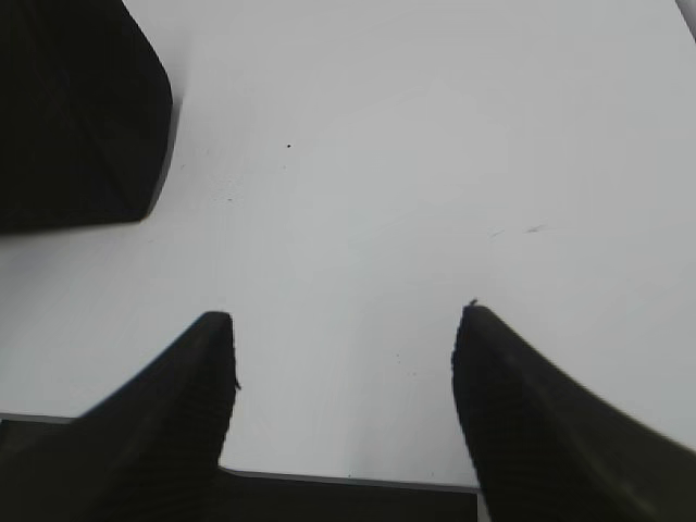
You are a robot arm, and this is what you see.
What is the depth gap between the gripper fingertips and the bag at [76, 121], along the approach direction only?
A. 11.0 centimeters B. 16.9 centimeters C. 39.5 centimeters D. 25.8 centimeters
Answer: D. 25.8 centimeters
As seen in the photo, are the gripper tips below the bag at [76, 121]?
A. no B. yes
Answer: B. yes
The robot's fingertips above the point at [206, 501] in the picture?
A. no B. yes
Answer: B. yes
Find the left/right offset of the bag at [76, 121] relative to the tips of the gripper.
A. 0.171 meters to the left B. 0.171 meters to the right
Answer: A. 0.171 meters to the left
